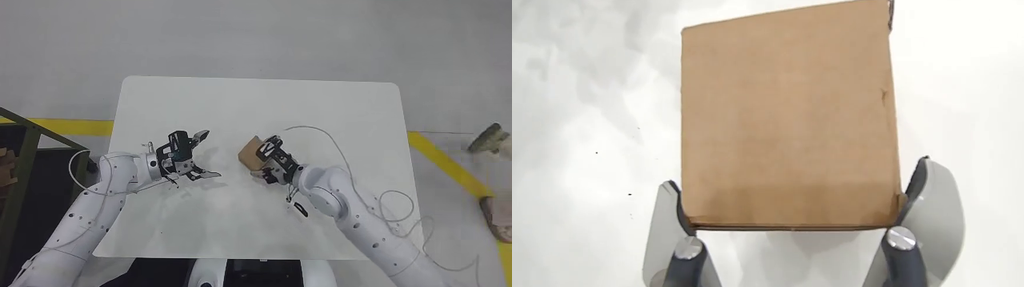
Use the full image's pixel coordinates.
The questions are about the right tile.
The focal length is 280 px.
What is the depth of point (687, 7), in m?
0.200
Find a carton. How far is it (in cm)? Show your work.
Pixel: (788, 107)
Edges: (782, 11), (795, 231)
Apparent size = √((795 - 782)² + (231 - 11)²) = 220 px
Actual size ≈ 8.0 cm
Distance from the camera = focal length × actual size / apparent size = 280 × 8.0 / 220 = 10.2 cm
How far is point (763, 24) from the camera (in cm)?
10.2
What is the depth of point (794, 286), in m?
0.174
